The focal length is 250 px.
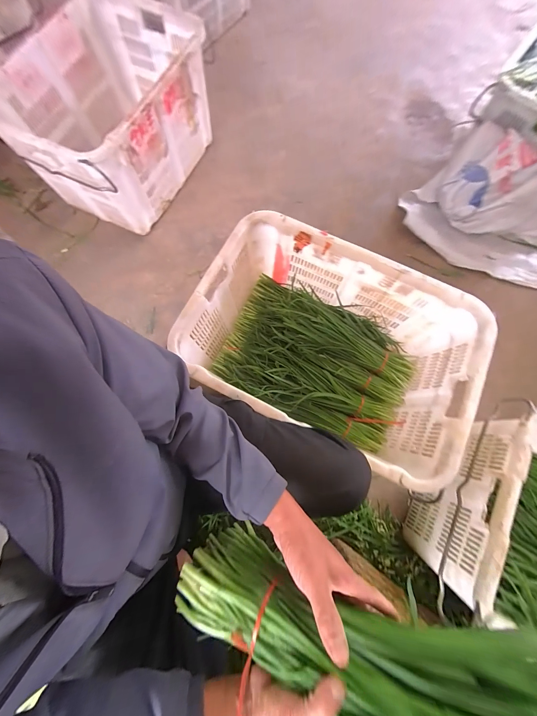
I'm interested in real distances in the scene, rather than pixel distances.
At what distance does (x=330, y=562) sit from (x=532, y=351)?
1.121 meters

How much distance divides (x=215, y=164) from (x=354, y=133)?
2.418 ft

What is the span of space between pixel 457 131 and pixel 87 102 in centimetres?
161.0

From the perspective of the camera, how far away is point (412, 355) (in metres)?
0.838

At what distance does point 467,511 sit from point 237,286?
2.686 feet

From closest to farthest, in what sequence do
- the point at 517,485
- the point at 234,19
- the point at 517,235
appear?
1. the point at 517,485
2. the point at 517,235
3. the point at 234,19

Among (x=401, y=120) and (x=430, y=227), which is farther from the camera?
(x=401, y=120)

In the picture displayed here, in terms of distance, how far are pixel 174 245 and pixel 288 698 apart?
1176mm

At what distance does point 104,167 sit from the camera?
68.6 cm

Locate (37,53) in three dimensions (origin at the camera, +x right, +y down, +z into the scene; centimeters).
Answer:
(-70.2, -92.6, 76.7)

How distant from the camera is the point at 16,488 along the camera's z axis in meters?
0.142

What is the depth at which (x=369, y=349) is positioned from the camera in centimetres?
79.0

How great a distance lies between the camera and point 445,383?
2.133 feet

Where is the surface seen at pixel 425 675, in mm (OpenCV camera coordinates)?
(149, 301, 239)

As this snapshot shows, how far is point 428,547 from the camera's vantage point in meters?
0.653

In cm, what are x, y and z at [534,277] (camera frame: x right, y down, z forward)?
(109.1, -33.2, 103.5)

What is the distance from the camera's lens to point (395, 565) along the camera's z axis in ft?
2.449

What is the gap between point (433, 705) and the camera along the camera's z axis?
0.226m

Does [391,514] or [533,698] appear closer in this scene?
[533,698]

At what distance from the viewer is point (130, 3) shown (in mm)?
788

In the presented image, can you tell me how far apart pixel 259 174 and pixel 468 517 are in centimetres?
147.9

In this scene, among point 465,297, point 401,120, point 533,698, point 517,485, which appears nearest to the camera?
point 533,698

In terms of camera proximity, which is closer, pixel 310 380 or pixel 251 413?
pixel 251 413
